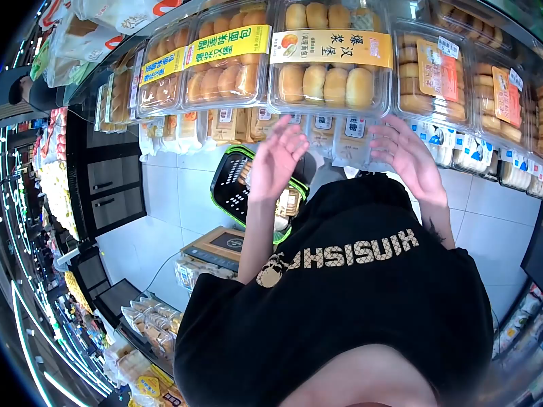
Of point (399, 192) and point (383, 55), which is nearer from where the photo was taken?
point (383, 55)

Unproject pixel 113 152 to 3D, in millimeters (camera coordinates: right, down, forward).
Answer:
(-1647, -518, 1659)

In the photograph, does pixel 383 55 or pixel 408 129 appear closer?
pixel 383 55

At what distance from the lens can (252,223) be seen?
36.8 cm

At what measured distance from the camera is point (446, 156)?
1.503 feet

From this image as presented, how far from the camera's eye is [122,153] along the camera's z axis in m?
1.752

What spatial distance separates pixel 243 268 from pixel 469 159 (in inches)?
27.85

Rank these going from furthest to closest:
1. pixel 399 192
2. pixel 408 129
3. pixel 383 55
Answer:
1. pixel 399 192
2. pixel 408 129
3. pixel 383 55

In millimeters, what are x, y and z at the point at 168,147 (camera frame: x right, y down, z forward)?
(-513, -272, 913)

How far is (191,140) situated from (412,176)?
724mm

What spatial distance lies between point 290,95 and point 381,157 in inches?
6.39

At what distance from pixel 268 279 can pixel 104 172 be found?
2205 millimetres

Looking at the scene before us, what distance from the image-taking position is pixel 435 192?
227 mm

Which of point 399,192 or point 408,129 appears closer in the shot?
point 408,129

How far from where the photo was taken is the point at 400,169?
0.273 metres

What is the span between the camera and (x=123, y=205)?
6.642 feet

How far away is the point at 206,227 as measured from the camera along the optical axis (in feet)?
6.569

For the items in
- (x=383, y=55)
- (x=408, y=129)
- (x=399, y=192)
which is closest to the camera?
(x=383, y=55)

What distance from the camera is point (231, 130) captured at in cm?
70.4

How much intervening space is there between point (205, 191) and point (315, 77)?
1721mm

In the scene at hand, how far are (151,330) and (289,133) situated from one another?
1.064 meters

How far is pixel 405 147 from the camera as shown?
210 mm

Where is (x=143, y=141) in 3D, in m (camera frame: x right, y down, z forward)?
(-0.639, -0.302, 0.861)
